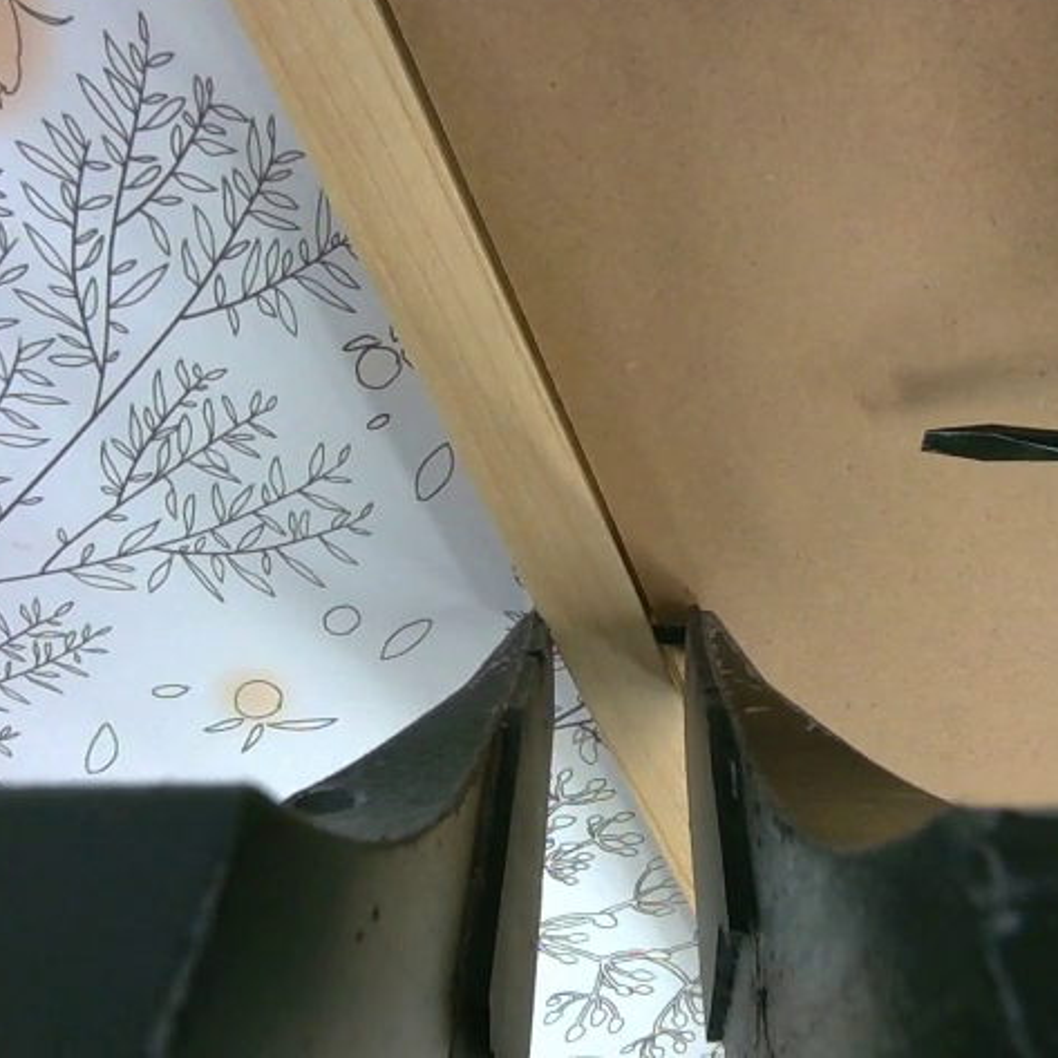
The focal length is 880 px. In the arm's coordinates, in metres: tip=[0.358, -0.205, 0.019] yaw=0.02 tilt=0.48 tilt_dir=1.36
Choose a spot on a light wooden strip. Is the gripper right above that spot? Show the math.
Light wooden strip: pixel (327, 39)
Spot straight below the gripper: (618, 639)
Gap right in the picture: about -0.034 m
Gap up in the picture: about 0.089 m
Picture right, in the arm's axes = (cos(yaw), sin(yaw)) = (cos(0.02), sin(0.02)) = (1.000, 0.020)
Picture up, in the arm's axes = (-sin(yaw), cos(yaw)) = (-0.020, 1.000)
Move = gap right * picture right + gap up * picture up = -0.034 * (1.000, 0.020) + 0.089 * (-0.020, 1.000) = (-0.036, 0.088) m
New position = tip + move = (0.358, -0.205) + (-0.036, 0.088) = (0.322, -0.117) m
Length of the move = sqrt((-0.036)^2 + 0.088^2) = 0.095 m
Lined up (within 0.02 m)? 0.095 >= 0.02, so no
